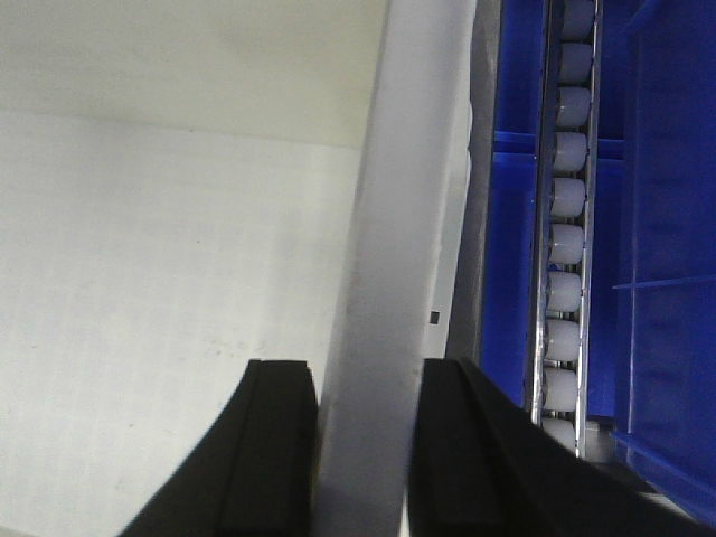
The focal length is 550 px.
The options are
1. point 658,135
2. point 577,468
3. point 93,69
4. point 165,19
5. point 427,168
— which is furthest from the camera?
point 658,135

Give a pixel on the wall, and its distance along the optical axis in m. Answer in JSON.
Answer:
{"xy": [404, 168], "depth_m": 0.103}

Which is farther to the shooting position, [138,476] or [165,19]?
[138,476]

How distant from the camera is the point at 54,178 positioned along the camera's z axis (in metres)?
0.357

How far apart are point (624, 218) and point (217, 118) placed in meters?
0.294

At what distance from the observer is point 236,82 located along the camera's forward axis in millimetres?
276

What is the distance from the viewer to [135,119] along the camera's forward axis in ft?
1.125

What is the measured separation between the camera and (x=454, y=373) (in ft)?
0.354

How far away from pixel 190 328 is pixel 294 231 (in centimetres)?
8.6

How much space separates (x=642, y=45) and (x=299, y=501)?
17.43 inches

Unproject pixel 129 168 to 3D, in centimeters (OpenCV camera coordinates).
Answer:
(-14.4, -5.3, 35.1)

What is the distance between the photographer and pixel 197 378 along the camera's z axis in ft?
1.076

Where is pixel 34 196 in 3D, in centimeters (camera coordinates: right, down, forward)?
(-20.8, -3.6, 35.7)

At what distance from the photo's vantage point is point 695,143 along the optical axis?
1.057 feet

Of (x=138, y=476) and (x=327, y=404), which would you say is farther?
(x=138, y=476)

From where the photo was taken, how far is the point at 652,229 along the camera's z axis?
0.360m

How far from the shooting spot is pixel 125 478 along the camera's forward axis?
1.066ft

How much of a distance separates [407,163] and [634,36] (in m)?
0.406
